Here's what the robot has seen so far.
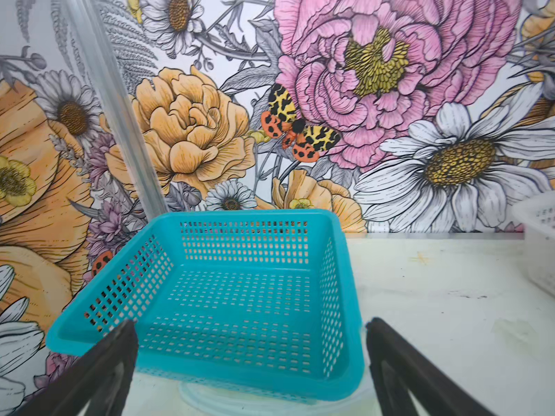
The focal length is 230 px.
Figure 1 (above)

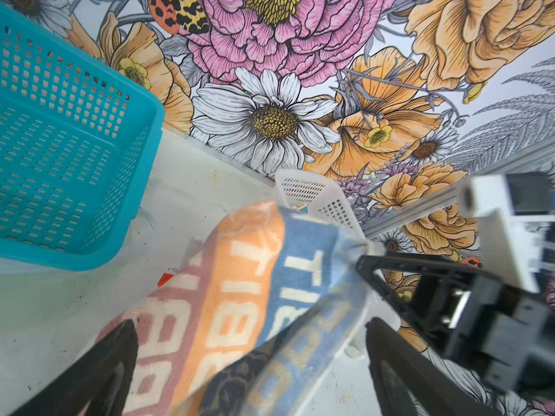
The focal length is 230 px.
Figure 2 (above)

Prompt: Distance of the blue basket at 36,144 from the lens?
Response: 28.4 centimeters

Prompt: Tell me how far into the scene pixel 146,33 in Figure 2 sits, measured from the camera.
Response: 36.3 centimeters

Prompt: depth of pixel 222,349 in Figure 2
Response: 16.7 centimeters

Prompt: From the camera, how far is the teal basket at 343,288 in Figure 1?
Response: 27.4 centimeters

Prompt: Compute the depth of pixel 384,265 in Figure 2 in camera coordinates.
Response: 22.0 centimeters

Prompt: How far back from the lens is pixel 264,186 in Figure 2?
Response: 60.9 centimeters

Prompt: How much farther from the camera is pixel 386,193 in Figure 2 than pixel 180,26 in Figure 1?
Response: 38.6 centimeters

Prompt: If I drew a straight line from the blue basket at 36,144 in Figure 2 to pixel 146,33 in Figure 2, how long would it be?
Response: 23.5 centimeters

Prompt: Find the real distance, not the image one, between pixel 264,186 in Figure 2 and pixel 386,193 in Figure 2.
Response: 40.5 centimeters

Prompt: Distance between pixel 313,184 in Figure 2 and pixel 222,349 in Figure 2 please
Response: 48.1 centimeters

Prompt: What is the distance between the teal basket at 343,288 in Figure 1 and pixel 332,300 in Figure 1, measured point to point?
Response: 4.1 centimeters

